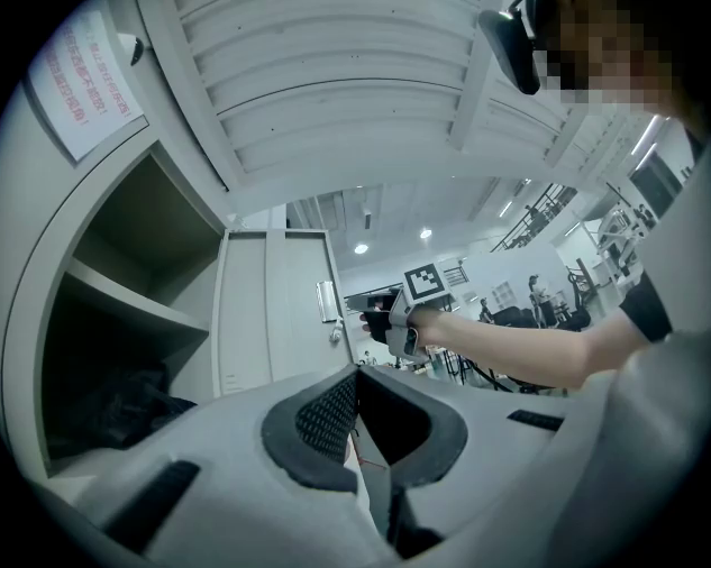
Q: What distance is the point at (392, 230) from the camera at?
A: Roughly 530.8 cm from the viewpoint.
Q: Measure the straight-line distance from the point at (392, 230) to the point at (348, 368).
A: It's about 564.0 cm.
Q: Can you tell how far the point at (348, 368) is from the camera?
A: Approximately 9.9 cm.
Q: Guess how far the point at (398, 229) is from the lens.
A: About 530.1 cm.
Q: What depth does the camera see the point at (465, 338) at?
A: Roughly 22.0 cm from the viewpoint.
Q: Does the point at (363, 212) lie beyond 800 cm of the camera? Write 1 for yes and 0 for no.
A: 0
